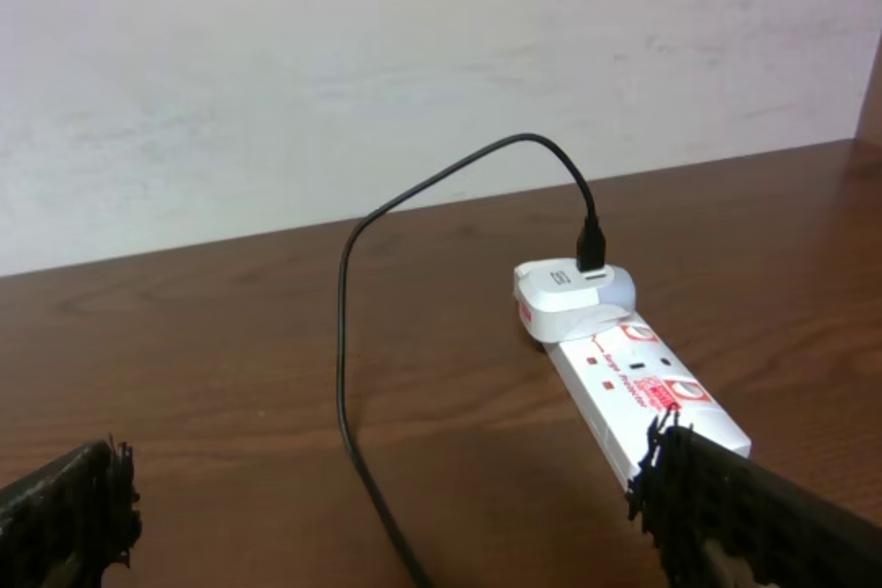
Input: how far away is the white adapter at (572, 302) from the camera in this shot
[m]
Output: Depth: 0.341 m.
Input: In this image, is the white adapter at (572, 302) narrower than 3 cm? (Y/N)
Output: N
